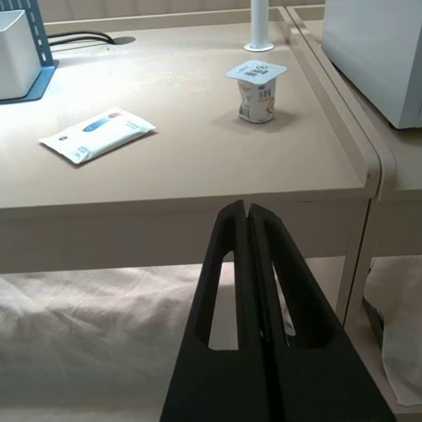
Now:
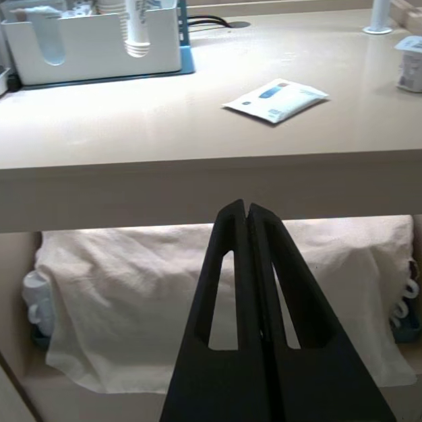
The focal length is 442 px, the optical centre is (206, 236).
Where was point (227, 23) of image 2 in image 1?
[111, 39]
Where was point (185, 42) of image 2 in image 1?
[49, 62]
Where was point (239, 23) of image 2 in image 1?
[124, 39]
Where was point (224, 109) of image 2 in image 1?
[40, 145]
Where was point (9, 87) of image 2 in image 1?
out of view
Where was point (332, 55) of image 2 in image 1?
[194, 77]
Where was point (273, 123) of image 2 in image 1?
[76, 163]
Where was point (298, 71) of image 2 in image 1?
[148, 96]
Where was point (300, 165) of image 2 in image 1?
[89, 215]
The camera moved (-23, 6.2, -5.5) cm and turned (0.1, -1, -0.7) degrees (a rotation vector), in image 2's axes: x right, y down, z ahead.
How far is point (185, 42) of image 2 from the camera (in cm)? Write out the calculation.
Match in image 1: (49, 62)
Lens distortion: small
Without the rotation = (49, 62) rotated by (-0.1, 1, 0.7) degrees = (60, 62)
Parallax in x = 60 - 185 = -125 px
Pixels from centre = 60 - 206 = -146 px
Depth = (focal length * move right - pixels from centre * move ahead) / parallax = (442 * (-23) - (-146) * (-5.5)) / (-125) = (-10166 - 803) / (-125) = -10969 / (-125) = 87.8 cm
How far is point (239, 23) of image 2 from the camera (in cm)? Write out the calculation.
Match in image 1: (124, 39)
Lens distortion: small
Without the rotation = (124, 39) rotated by (-0.1, 1, 0.7) degrees = (134, 40)
Parallax in x = 134 - 239 = -105 px
Pixels from centre = 134 - 206 = -72 px
Depth = (focal length * move right - pixels from centre * move ahead) / parallax = (442 * (-23) - (-72) * (-5.5)) / (-105) = (-10166 - 396) / (-105) = -10562 / (-105) = 100.6 cm
